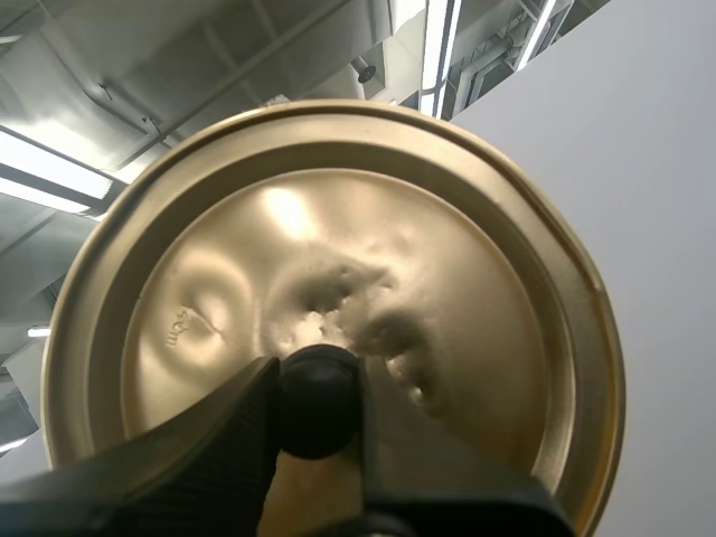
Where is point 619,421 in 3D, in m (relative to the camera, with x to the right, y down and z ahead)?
(0.072, 0.044, 0.122)

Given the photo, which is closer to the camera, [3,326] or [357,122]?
[357,122]

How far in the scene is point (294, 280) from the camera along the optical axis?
0.136 meters

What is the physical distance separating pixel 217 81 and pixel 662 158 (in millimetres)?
1723

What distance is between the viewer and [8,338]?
263.1 centimetres

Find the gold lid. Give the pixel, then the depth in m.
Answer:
(336, 302), 0.136 m

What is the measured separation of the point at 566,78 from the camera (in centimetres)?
38.1

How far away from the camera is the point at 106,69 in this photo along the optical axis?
1483 mm

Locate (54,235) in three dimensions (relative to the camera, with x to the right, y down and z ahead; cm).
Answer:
(-157.7, -15.3, 217.7)

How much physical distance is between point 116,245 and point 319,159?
2.70 inches

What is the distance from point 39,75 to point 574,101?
168.6 centimetres

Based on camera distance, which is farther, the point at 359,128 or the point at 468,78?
the point at 468,78

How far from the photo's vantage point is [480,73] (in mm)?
3067

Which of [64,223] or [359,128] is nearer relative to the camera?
[359,128]

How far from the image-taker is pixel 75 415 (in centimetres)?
13.3

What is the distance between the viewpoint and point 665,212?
354 millimetres

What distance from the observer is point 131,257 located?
135mm
